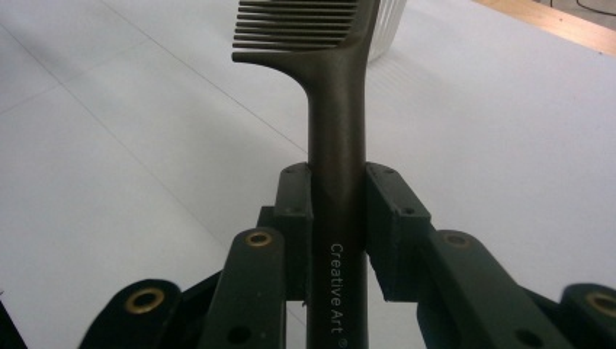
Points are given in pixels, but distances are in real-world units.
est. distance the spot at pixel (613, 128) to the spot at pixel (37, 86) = 502 mm
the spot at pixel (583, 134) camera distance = 263 mm
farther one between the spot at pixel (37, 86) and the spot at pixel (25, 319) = the spot at pixel (37, 86)
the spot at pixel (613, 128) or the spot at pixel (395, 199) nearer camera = the spot at pixel (395, 199)
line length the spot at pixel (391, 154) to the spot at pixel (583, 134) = 168 mm
